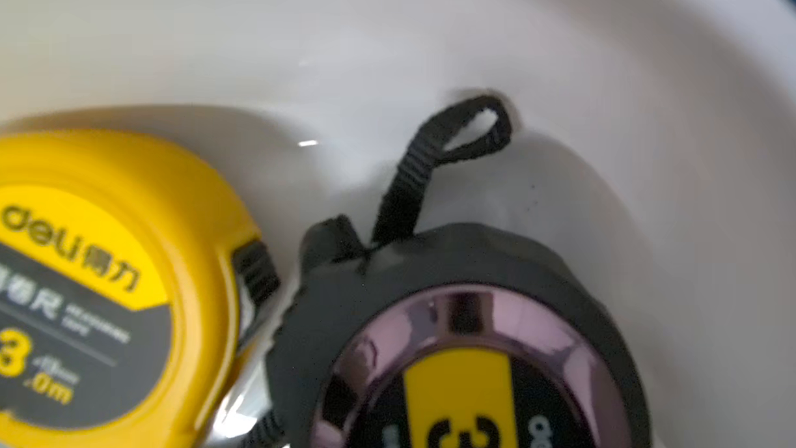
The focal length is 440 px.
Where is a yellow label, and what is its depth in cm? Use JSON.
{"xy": [459, 385], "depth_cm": 6.4}
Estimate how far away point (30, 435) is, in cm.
7.4
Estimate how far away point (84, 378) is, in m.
0.07
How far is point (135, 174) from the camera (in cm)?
7.2
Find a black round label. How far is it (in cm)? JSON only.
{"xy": [56, 355], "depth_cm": 7.2}
